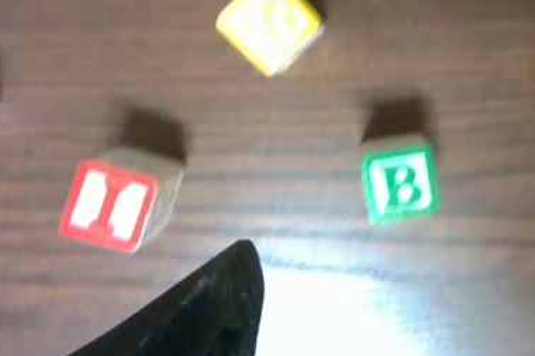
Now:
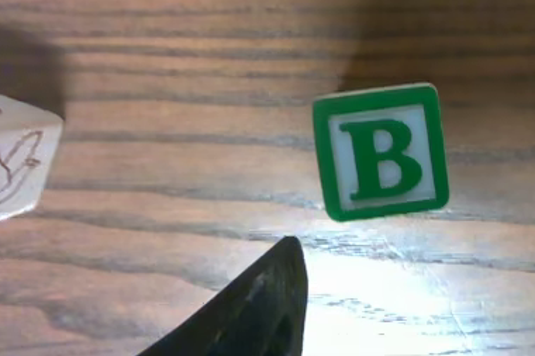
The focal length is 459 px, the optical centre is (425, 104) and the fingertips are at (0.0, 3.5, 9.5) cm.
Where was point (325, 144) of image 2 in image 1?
[368, 178]
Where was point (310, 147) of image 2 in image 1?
[347, 177]
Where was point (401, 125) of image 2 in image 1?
[411, 166]
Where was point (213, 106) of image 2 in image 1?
[283, 154]
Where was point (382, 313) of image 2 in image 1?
[394, 275]
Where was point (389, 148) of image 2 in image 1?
[404, 179]
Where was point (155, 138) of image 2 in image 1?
[245, 175]
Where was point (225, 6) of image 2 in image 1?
[288, 92]
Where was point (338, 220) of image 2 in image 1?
[378, 222]
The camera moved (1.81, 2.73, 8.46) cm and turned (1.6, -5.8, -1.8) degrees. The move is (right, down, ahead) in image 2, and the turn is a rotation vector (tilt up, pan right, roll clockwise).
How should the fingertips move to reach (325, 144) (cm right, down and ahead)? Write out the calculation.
Match in image 1: (368, 178)
Lens distortion: small
Corrected for the turn = (368, 178) rotated by (-1.6, 5.8, 1.8) degrees = (412, 190)
Parallax in x = 412 - 325 = 87 px
Pixels from centre = 412 - 425 = -13 px
Depth = (focal length * move right - pixels from centre * move ahead) / parallax = (459 * 1.81 - (-13) * 8.46) / 87 = (830.79 - (-109.98)) / 87 = 940.77 / 87 = 10.8 cm
Right of the camera = (x - centre x) * depth / focal length = (325 - 425) * 10.8 / 459 = -2.4 cm
Down from the camera = (y - centre y) * depth / focal length = (144 - 104) * 10.8 / 459 = 0.9 cm
Offset = (right, down, depth) - fingertips = (-2.4, 0.9, 10.8) - (0.0, 3.5, 9.5) = (-2.4, -2.6, 1.3) cm
Would the fingertips close on that exact spot? no
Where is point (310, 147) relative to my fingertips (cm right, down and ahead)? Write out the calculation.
Match in image 1: (347, 177)
Lens distortion: small
Corrected for the turn = (347, 177) rotated by (-1.6, 5.8, 1.8) degrees = (391, 187)
Parallax in x = 391 - 310 = 81 px
Pixels from centre = 391 - 425 = -34 px
Depth = (focal length * move right - pixels from centre * move ahead) / parallax = (459 * 1.81 - (-34) * 8.46) / 81 = (830.79 - (-287.64)) / 81 = 1118.43 / 81 = 13.8 cm
Right of the camera = (x - centre x) * depth / focal length = (310 - 425) * 13.8 / 459 = -3.5 cm
Down from the camera = (y - centre y) * depth / focal length = (147 - 104) * 13.8 / 459 = 1.3 cm
Offset = (right, down, depth) - fingertips = (-3.5, 1.3, 13.8) - (0.0, 3.5, 9.5) = (-3.5, -2.2, 4.3) cm
Would the fingertips close on that exact spot? no
